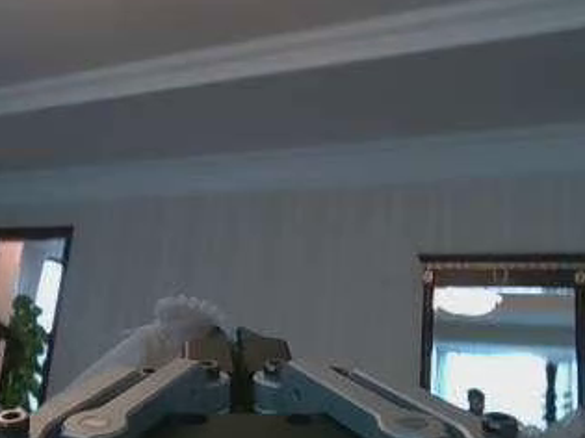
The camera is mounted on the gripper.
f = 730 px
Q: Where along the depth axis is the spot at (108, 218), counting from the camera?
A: 4.56 m
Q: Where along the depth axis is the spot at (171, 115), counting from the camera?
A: 3.67 m
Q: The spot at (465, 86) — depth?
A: 3.13 m
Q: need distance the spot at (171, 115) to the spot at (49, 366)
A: 1.88 m
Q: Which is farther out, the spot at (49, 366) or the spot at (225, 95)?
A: the spot at (49, 366)
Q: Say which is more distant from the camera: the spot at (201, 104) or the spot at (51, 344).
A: the spot at (51, 344)
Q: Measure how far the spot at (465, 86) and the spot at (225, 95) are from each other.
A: 1.06 m
